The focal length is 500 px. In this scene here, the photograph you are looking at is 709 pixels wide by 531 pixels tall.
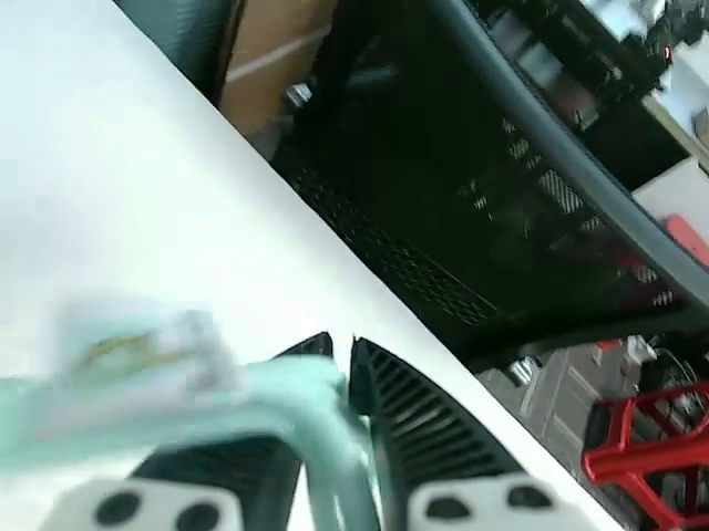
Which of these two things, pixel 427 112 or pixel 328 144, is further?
pixel 328 144

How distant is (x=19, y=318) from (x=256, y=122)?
3.855ft

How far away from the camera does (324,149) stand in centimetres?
57.8

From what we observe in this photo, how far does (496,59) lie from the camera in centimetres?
35.1

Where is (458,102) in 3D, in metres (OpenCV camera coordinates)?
(0.073, -0.129, 0.393)

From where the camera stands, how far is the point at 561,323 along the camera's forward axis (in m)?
0.506

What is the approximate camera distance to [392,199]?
0.546 meters

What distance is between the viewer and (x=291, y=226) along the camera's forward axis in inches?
16.75

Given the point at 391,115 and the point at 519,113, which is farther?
the point at 391,115

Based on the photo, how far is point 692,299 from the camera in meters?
0.382

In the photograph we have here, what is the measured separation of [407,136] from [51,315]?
0.325m

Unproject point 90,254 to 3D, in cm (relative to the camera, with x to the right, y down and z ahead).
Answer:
(-17.8, -0.7, 32.5)

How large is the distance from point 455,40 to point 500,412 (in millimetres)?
316

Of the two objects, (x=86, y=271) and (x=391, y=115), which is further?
(x=391, y=115)

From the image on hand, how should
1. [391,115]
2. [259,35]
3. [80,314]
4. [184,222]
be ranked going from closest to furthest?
[80,314]
[184,222]
[391,115]
[259,35]

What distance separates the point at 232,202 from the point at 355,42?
7.40 inches

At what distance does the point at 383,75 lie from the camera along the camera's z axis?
0.448 m

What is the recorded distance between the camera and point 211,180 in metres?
0.403

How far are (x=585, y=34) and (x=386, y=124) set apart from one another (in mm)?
745

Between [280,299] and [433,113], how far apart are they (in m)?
0.203

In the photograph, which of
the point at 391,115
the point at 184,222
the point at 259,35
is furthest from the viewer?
the point at 259,35

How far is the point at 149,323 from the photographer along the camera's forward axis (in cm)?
32.5

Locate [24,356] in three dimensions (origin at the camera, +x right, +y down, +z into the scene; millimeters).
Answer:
(-190, 51, 279)
